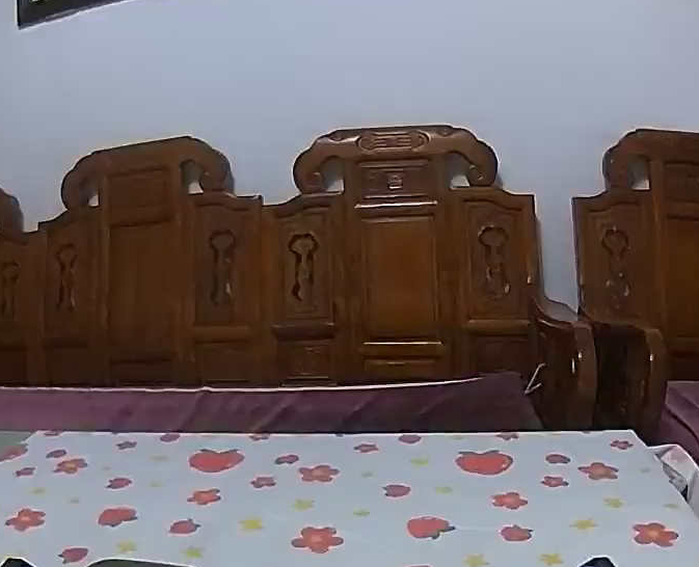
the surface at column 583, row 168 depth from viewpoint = 1.60 m
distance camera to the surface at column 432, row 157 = 1.62 m
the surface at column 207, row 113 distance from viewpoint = 1.71 m
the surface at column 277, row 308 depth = 1.65 m
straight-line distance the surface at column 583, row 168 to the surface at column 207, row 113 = 1.02 m
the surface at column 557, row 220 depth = 1.62 m
